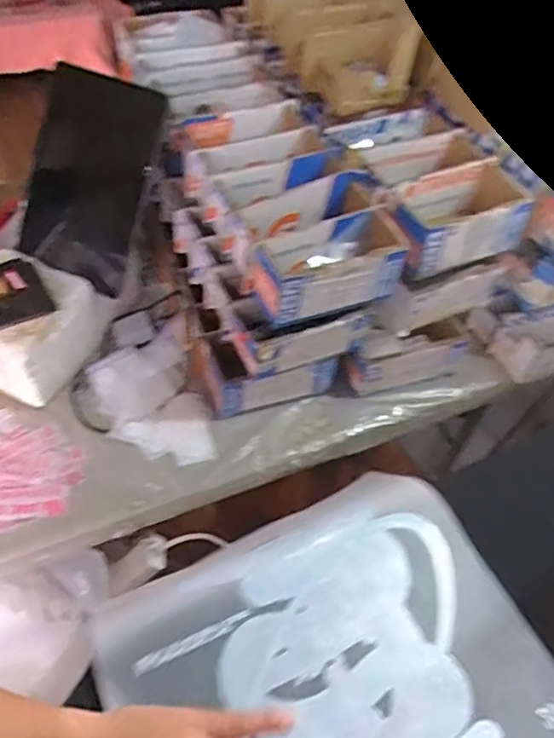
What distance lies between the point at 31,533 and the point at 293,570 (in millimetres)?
314

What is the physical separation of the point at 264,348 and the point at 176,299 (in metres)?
0.240

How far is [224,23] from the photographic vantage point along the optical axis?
3.200ft

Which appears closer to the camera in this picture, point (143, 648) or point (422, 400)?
point (143, 648)

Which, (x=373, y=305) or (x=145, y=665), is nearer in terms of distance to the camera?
(x=145, y=665)

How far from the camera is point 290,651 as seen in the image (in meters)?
0.461

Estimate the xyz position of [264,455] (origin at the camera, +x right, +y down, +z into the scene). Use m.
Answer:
(-0.015, 0.105, 0.723)

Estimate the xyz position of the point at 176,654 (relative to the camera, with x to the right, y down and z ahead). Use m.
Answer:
(-0.078, 0.219, 0.455)

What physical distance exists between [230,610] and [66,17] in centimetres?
133.9

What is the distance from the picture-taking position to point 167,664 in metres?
0.451

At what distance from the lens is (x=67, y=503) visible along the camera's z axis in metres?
0.666

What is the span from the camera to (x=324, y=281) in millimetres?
603

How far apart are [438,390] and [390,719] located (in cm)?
46.3

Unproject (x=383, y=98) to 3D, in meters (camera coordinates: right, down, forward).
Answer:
(0.143, -0.361, 0.790)

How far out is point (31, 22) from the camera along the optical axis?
127.4cm

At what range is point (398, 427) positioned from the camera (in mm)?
776

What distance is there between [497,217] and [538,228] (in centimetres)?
9.8

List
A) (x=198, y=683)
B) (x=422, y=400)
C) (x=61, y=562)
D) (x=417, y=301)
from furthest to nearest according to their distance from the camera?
(x=422, y=400) > (x=417, y=301) > (x=61, y=562) > (x=198, y=683)

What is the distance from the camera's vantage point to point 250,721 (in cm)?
38.8

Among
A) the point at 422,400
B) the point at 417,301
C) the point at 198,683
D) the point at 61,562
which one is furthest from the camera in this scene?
the point at 422,400

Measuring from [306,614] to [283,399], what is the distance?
327 mm

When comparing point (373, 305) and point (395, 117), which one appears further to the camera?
point (395, 117)

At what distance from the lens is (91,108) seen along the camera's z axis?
774 millimetres
